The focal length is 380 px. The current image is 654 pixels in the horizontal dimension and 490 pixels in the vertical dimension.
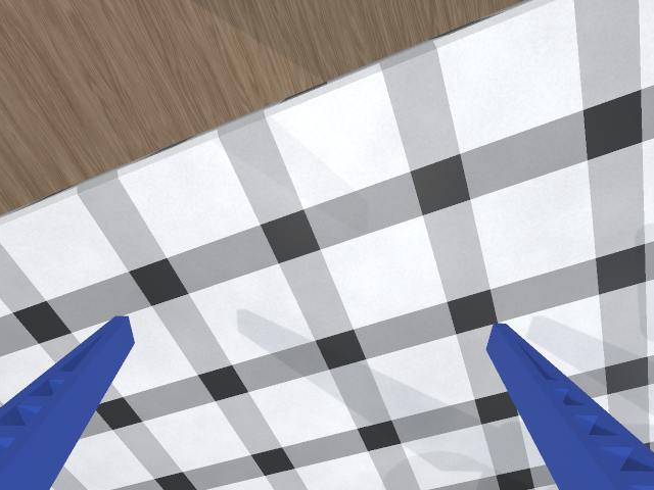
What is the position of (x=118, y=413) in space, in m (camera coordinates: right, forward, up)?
(-0.089, 0.161, -0.072)

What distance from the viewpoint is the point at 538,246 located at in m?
0.128

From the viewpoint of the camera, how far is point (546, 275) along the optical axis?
13.3 cm

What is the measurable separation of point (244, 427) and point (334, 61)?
0.766 m

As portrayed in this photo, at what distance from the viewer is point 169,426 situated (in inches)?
6.45

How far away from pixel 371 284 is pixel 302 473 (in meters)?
0.105

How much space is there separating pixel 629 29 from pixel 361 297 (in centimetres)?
10.7

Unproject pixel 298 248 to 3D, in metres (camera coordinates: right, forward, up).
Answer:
(-0.009, 0.128, -0.001)

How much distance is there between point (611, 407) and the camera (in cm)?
15.9

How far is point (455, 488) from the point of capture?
0.181 metres

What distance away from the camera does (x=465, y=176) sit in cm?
11.8

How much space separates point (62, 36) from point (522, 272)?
3.163 ft

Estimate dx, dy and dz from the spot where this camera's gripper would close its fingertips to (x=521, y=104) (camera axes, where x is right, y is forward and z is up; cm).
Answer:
(6.0, 0.0, 6.5)

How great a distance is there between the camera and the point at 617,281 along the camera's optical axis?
13.4 cm

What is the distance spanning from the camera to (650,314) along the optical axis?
0.460 ft

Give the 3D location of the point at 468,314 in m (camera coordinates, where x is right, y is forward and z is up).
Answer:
(0.051, 0.140, -0.025)

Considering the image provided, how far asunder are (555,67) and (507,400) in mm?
124

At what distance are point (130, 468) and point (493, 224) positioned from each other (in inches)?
7.45

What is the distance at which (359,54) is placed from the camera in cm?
77.5
